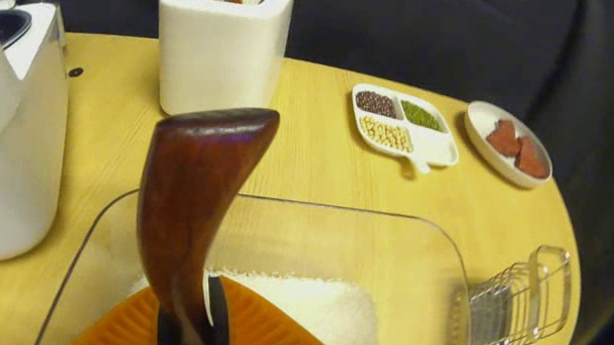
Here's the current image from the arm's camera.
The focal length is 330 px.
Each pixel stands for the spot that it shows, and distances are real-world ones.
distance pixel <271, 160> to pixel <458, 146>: 30.8 centimeters
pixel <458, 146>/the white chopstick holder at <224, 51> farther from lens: pixel <458, 146>
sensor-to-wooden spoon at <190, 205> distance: 7.2 centimeters
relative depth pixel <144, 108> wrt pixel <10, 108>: 24.2 centimeters
